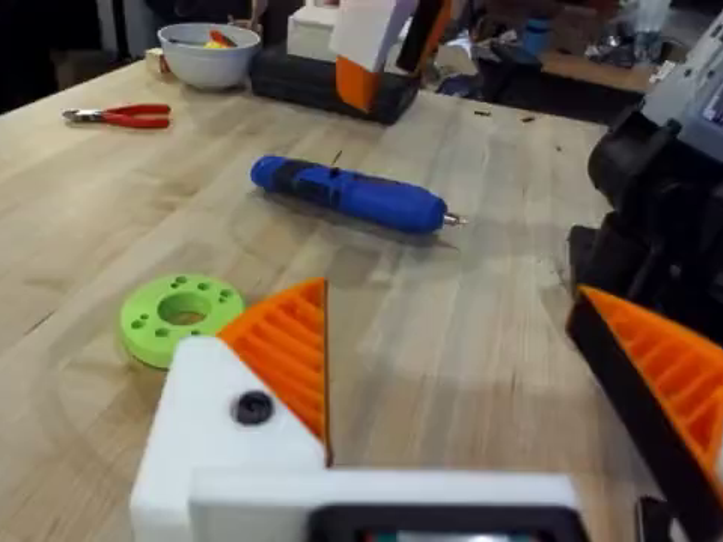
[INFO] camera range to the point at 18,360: 35.1 centimeters
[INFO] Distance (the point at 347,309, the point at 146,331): 15.7 centimeters
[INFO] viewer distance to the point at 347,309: 44.5 centimeters
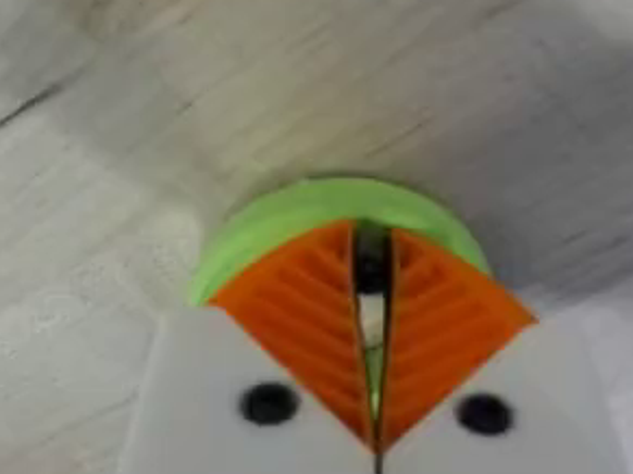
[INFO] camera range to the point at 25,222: 22.7 centimeters
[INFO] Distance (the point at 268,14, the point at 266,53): 1.0 centimeters
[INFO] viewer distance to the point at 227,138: 21.1 centimeters
